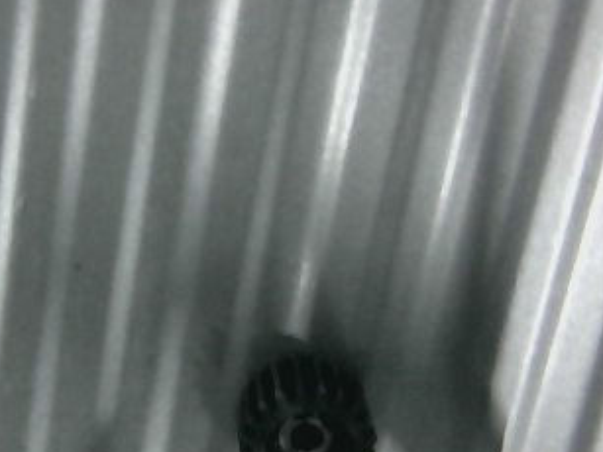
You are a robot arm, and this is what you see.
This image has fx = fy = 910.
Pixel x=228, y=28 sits 13.9 cm from the camera.
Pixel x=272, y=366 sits 15.1 cm from the camera.
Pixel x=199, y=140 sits 14.3 cm from the camera.
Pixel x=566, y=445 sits 16.3 cm from the camera.
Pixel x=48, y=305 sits 14.8 cm from the camera.
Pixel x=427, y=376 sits 15.7 cm from the camera.
